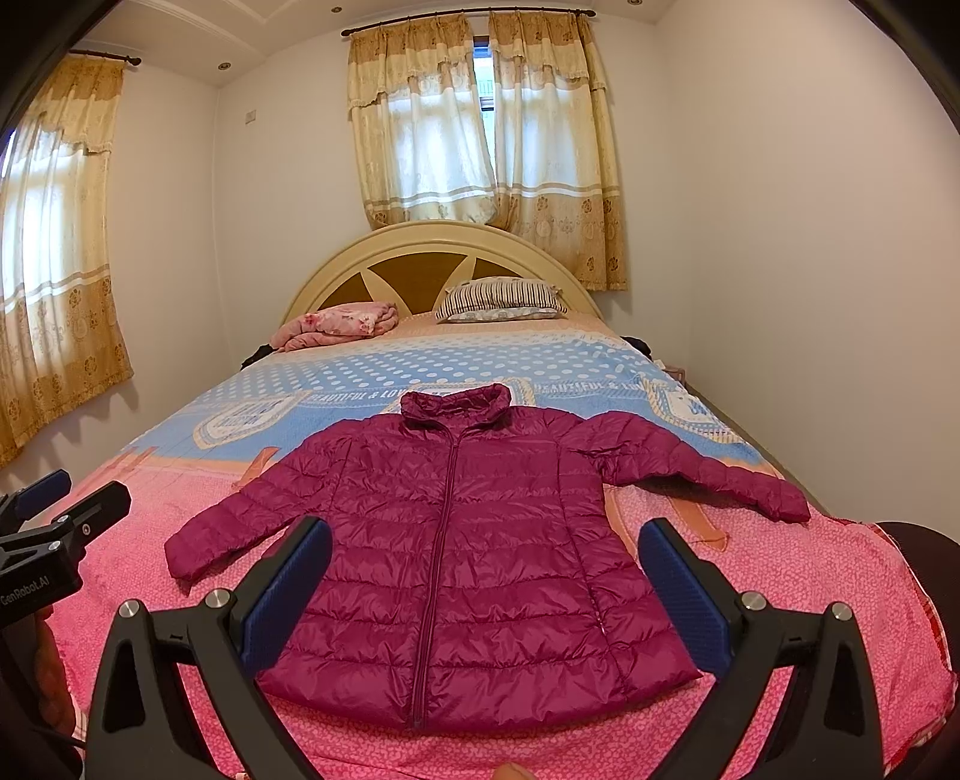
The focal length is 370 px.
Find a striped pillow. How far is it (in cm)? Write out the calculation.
Pixel: (488, 293)
Opposite edges: (443, 300), (558, 294)
Size in pixels = √((558 - 443)² + (300 - 294)²) = 115 px
True size ≈ 53.7 cm
Distance = focal length · true size / size in pixels = 370 · 53.7 / 115 = 172.8 cm
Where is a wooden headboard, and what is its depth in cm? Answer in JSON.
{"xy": [408, 264], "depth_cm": 183.7}
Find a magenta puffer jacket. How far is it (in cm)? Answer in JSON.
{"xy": [481, 597], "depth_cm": 31.1}
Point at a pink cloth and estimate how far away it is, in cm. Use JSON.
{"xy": [341, 323], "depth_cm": 146.6}
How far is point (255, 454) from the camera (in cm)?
62.2
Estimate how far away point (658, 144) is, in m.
1.49
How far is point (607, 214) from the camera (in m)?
1.67
